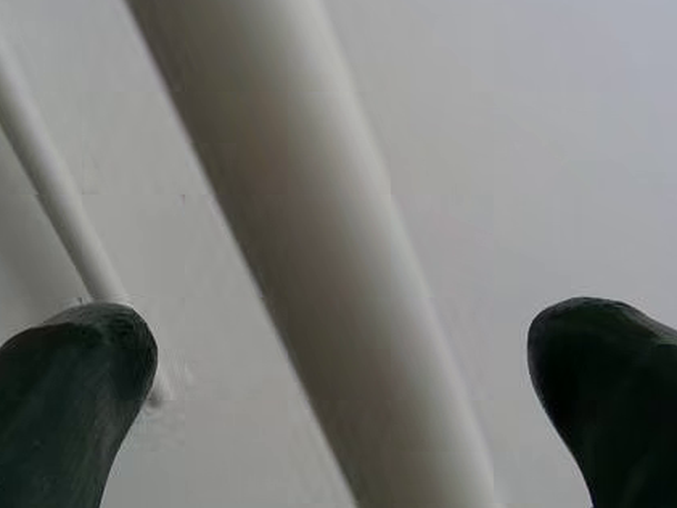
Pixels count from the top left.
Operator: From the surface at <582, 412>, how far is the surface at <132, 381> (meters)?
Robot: 0.062 m.
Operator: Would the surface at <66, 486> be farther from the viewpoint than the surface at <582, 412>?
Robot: No.
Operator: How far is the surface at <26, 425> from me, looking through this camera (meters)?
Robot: 0.062 m.
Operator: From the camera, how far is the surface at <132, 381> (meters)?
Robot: 0.090 m.
